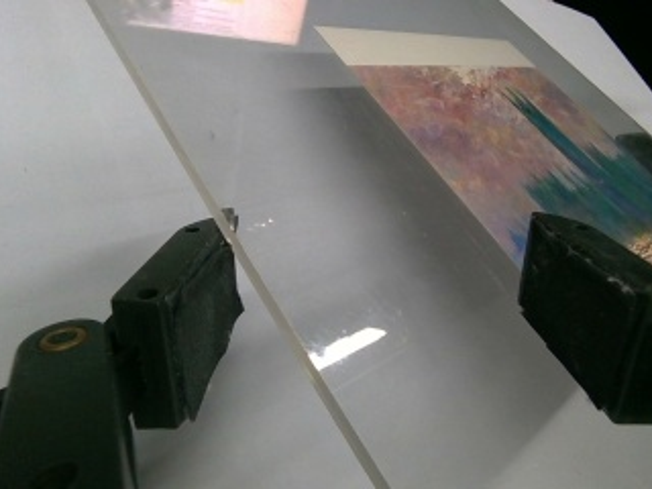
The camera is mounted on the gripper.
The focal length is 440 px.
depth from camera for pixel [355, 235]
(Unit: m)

Looks like 0.155 meters.

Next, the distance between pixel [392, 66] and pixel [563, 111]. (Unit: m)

Approximately 0.091 meters.

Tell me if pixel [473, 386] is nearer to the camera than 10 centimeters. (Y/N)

N

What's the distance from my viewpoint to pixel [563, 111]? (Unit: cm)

19.6 centimeters.

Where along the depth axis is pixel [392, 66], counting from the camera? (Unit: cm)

It's about 16.1 centimeters away.

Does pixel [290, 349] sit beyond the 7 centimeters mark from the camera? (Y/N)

Y

